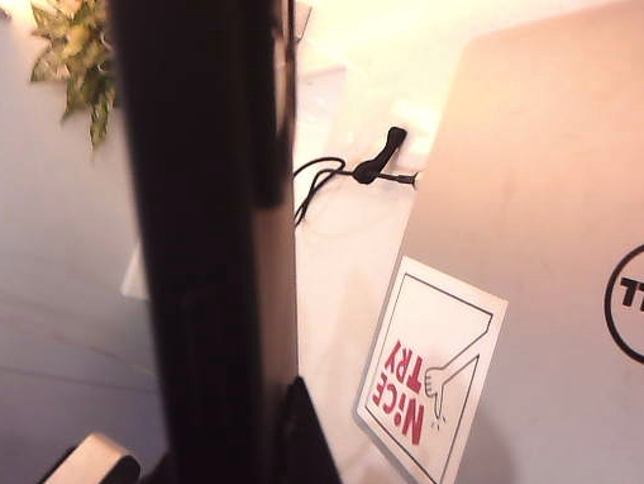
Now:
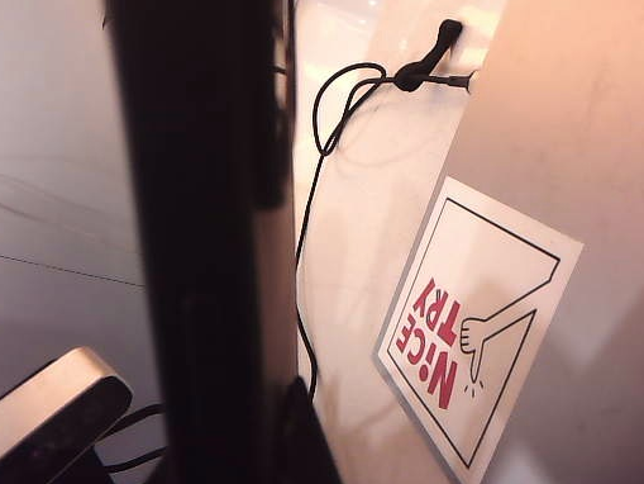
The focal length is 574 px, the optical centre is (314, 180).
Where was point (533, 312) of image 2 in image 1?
[477, 357]
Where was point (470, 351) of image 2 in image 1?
[433, 394]
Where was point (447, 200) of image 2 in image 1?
[405, 275]
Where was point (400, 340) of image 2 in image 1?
[375, 395]
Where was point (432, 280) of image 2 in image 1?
[398, 342]
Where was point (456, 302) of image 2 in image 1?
[419, 357]
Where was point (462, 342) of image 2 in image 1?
[426, 388]
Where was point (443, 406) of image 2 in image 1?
[415, 442]
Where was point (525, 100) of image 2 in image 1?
[459, 196]
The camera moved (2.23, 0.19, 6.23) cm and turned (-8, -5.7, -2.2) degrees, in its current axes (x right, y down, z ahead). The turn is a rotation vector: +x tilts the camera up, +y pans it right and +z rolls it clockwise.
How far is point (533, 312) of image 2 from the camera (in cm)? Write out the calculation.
In image 1: (477, 357)
Lens distortion: small
Without the rotation = (477, 357) rotated by (8, 5.7, 2.2) degrees = (529, 284)
Disparity in y = 284 − 312 = -28 px
Pixels from centre = 284 − 180 = 104 px
Depth = (focal length × move down − pixels from centre × move ahead) / disparity = (574 × 0.19 − 104 × 6.23) / (-28) = (109.06 − 647.92) / (-28) = -538.86 / (-28) = 19.2 cm
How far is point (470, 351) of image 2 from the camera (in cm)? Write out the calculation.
In image 1: (433, 394)
Lens distortion: small
Without the rotation = (433, 394) rotated by (8, 5.7, 2.2) degrees = (481, 316)
Disparity in y = 316 − 351 = -35 px
Pixels from centre = 316 − 180 = 136 px
Depth = (focal length × move down − pixels from centre × move ahead) / disparity = (574 × 0.19 − 136 × 6.23) / (-35) = (109.06 − 847.28) / (-35) = -738.22 / (-35) = 21.1 cm
